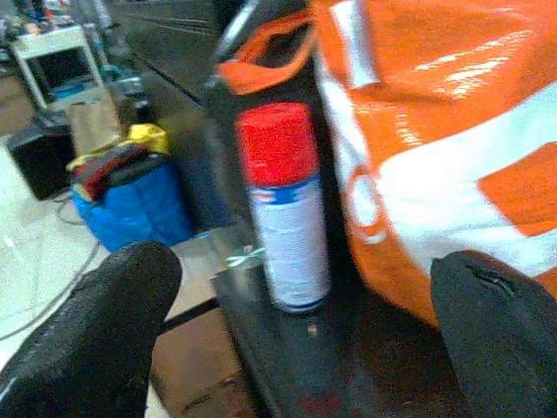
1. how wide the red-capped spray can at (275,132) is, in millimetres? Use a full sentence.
Width-wise, the red-capped spray can at (275,132) comes in at 63mm.
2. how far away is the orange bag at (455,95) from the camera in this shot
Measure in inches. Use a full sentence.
Measured from the camera, the orange bag at (455,95) is 9.3in away.
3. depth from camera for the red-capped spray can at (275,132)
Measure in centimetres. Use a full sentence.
Seen from the camera, the red-capped spray can at (275,132) lies at a depth of 32.2cm.
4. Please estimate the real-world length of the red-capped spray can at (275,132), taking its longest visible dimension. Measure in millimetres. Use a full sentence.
Measured along its longest side, the red-capped spray can at (275,132) is about 203mm.
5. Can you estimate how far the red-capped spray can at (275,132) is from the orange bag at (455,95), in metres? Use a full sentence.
The direct distance between the orange bag at (455,95) and the red-capped spray can at (275,132) works out to 0.133m.
